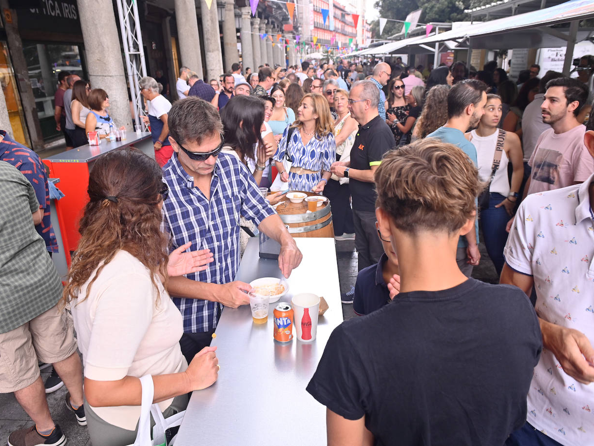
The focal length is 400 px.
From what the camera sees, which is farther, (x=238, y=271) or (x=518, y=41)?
(x=518, y=41)

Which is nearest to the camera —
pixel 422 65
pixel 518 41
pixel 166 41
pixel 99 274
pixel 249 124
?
pixel 99 274

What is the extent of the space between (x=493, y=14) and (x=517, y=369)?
14600mm

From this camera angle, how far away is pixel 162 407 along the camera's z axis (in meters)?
1.65

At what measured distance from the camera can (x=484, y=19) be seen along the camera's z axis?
14862 mm

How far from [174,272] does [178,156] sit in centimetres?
74

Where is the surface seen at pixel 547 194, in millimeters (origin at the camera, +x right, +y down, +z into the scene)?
(936, -107, 1503)

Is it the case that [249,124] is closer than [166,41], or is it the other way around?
[249,124]

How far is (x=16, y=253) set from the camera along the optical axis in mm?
2214

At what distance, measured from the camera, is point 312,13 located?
68.7 m

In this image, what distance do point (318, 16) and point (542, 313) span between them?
8538cm

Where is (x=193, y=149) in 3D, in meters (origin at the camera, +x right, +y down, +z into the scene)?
(-0.56, -0.39, 2.13)

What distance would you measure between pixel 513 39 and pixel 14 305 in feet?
36.1

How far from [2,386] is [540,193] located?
297cm

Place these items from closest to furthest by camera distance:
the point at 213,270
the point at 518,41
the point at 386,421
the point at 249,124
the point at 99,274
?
the point at 386,421, the point at 99,274, the point at 213,270, the point at 249,124, the point at 518,41

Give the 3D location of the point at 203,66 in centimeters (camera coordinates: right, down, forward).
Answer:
(-601, -1006, 2551)

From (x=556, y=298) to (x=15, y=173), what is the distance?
8.86 ft

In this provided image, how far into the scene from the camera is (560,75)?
19.0 feet

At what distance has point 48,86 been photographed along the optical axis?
10.8 metres

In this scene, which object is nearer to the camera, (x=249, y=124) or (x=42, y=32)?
(x=249, y=124)

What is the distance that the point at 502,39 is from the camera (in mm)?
9561

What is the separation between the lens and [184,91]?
9.68m

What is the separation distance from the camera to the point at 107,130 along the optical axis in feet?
21.5
